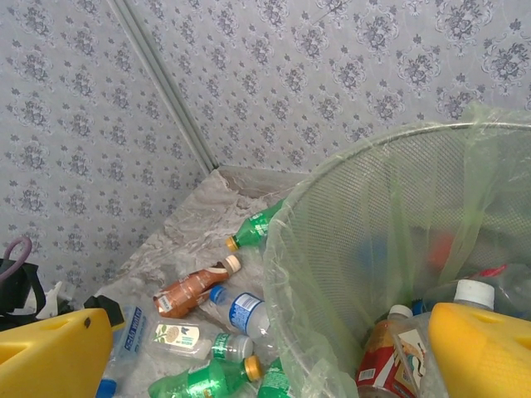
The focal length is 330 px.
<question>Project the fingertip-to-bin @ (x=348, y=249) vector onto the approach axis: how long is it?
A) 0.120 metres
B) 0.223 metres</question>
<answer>B</answer>
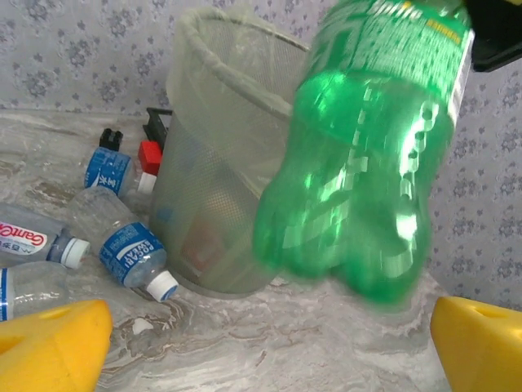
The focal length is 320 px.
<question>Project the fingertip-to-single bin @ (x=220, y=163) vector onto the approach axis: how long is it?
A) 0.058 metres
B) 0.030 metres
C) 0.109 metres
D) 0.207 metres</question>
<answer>D</answer>
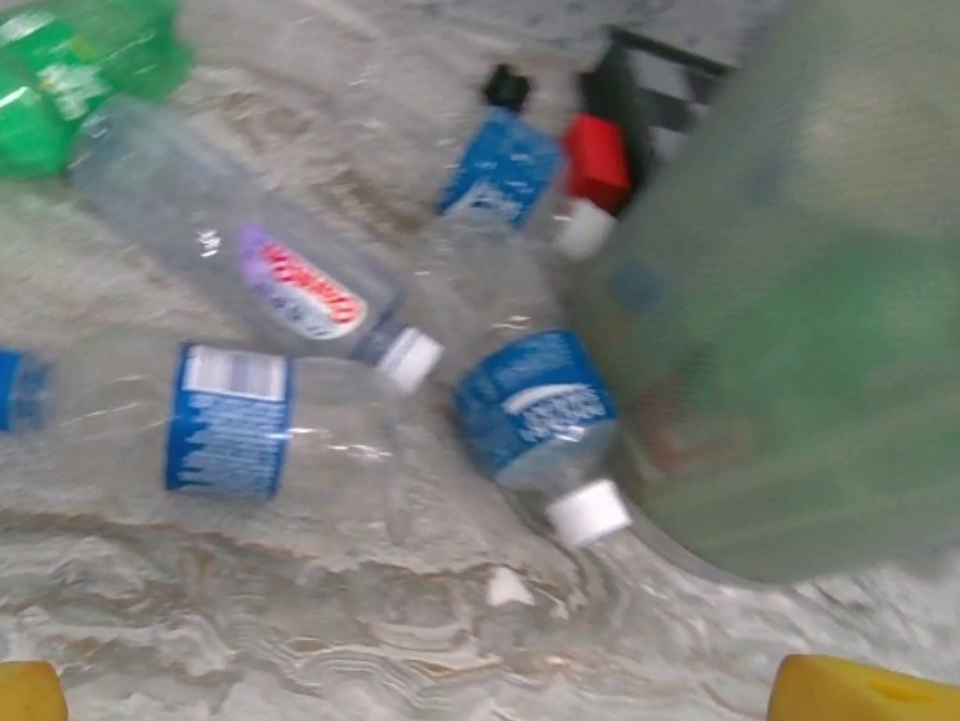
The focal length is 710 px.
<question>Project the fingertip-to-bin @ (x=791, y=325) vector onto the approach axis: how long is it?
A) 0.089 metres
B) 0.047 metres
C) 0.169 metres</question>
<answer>C</answer>
